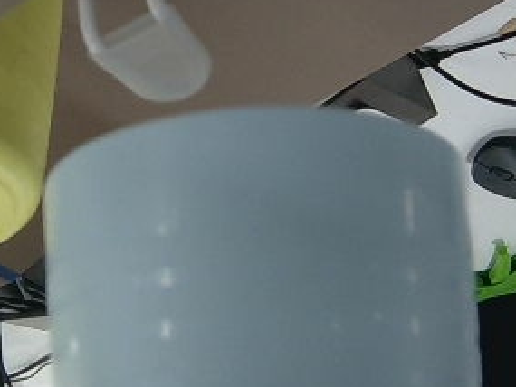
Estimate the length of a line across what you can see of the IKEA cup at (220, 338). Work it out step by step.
Real size ≈ 6.1 cm
Edge pixels: (53, 348), (476, 325)
Size in the image = √((476 − 53)² + (348 − 325)²) = 424 px
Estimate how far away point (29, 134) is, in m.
0.20
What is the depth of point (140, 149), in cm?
11.1
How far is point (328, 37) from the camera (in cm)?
42.8
